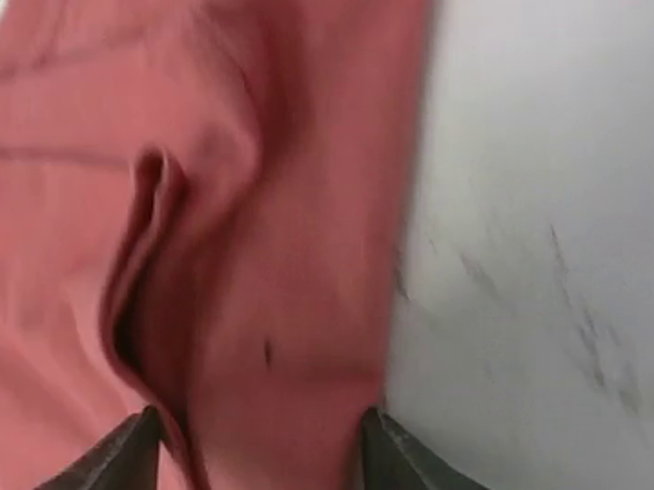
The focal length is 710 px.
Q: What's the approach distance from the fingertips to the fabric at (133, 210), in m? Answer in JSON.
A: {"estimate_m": 0.048}
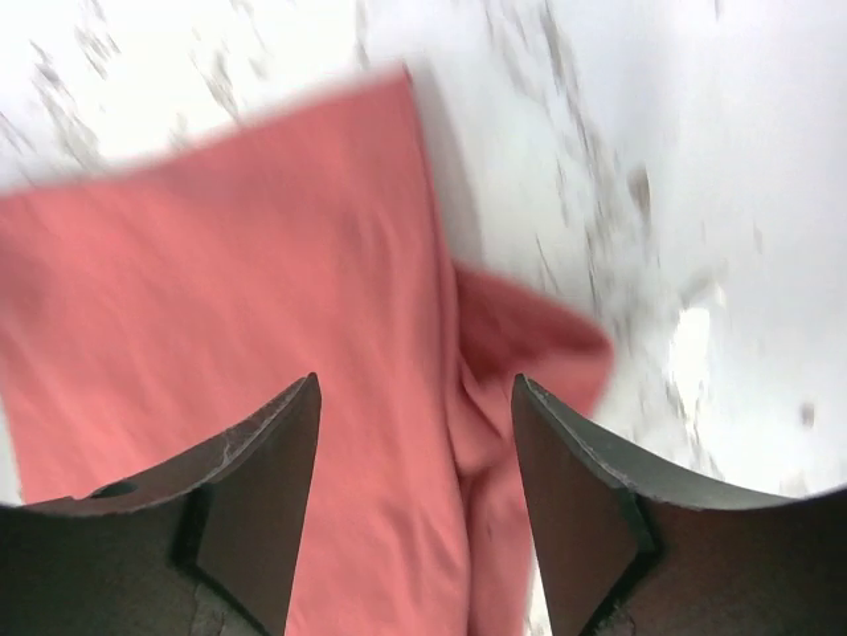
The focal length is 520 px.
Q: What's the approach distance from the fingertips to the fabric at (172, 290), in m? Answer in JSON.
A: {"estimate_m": 0.088}
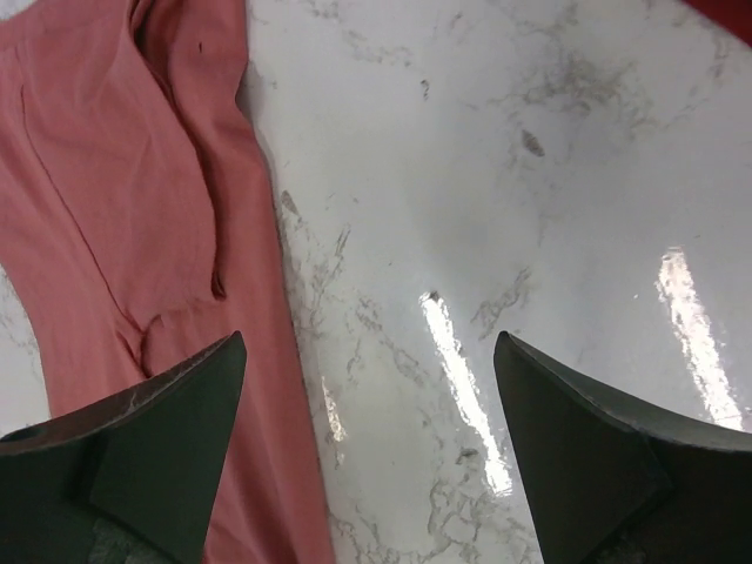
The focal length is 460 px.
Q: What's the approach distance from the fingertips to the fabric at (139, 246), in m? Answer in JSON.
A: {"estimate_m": 0.124}
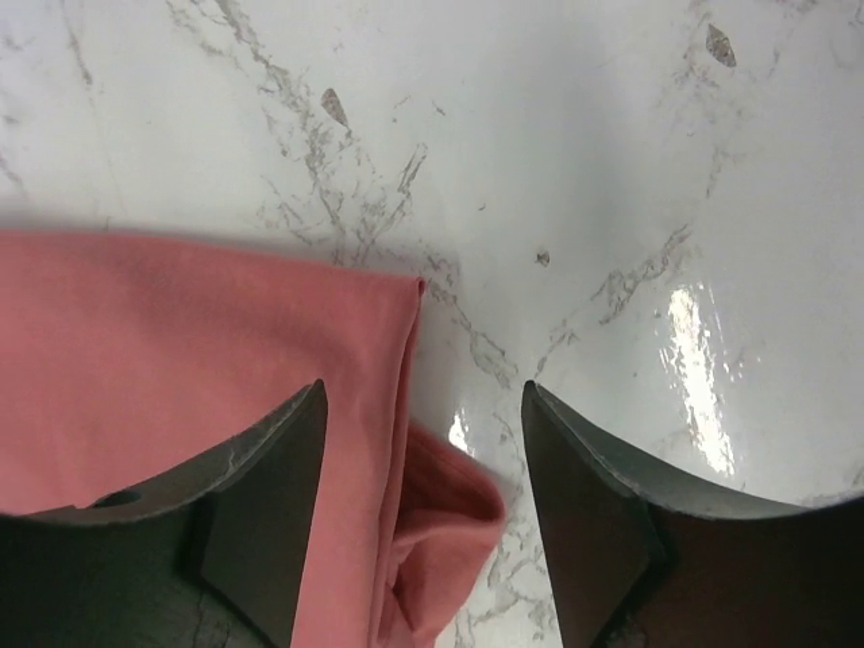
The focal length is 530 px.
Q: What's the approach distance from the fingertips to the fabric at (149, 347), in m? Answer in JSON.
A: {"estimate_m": 0.045}
